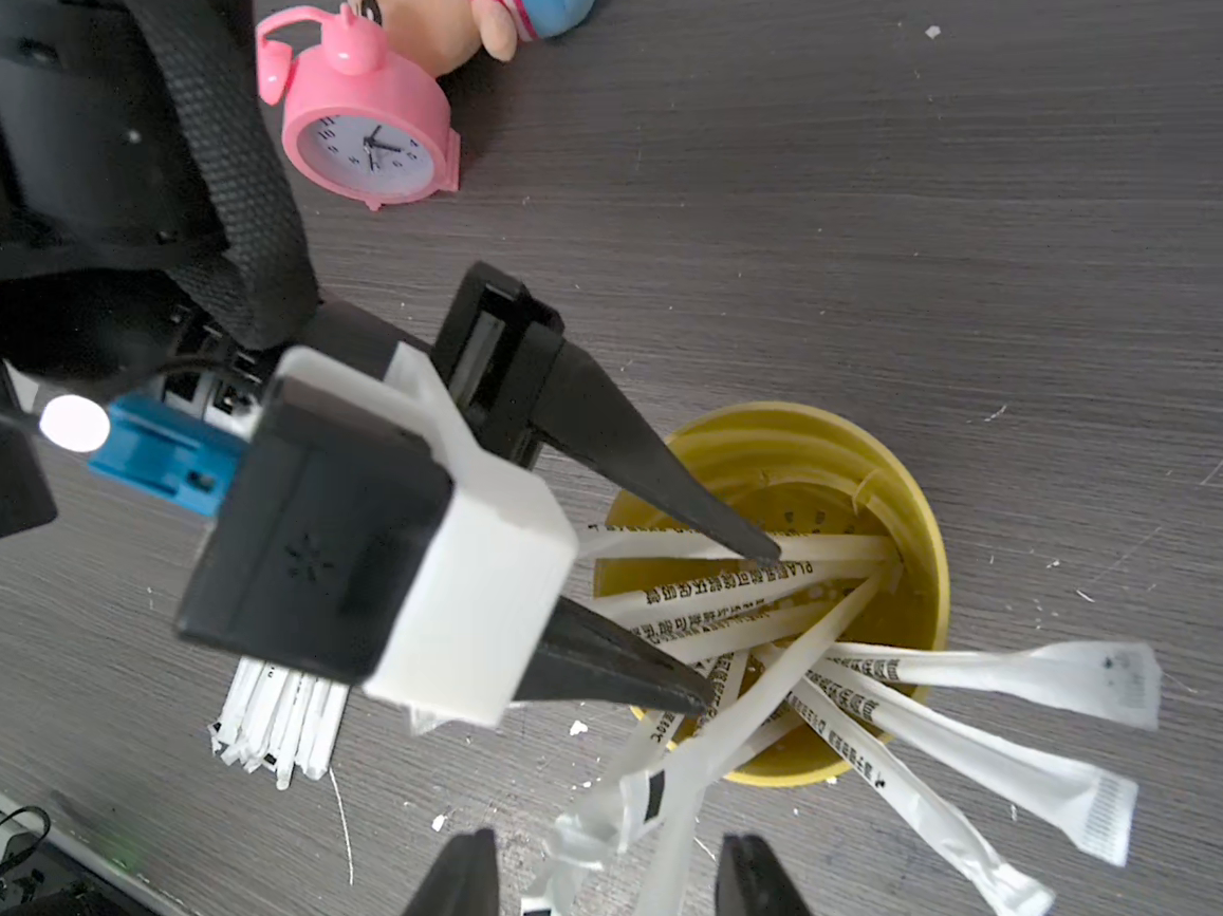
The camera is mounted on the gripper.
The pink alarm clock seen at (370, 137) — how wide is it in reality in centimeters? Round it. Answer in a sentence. From the image, the width of the pink alarm clock seen at (370, 137) is estimated at 9 cm.
